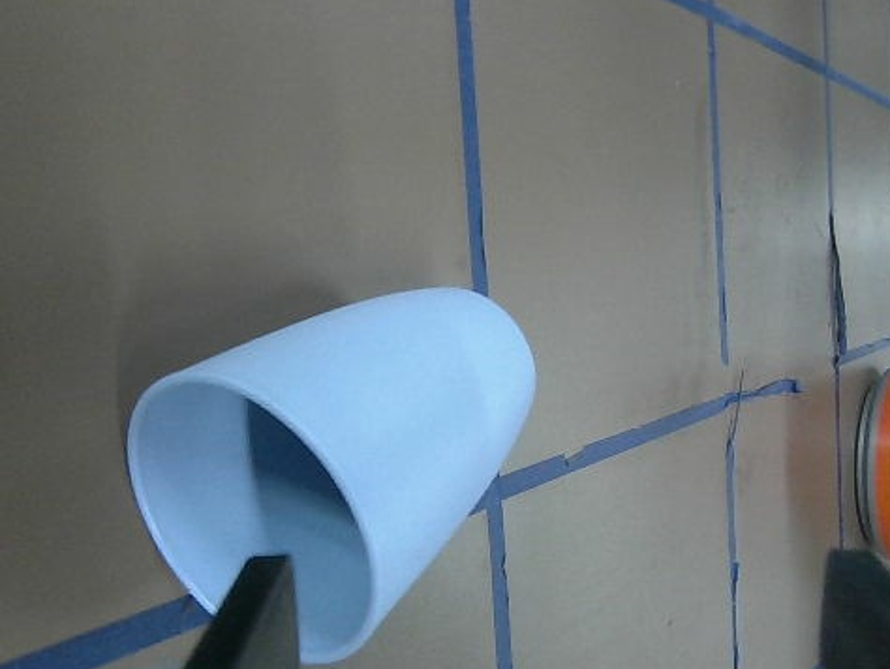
I need the width of the cup at <337, 442>. 71 mm
Estimate the actual length of the cup at <337, 442>. 110 mm
camera to the cup at <337, 442> distance pls 190 mm
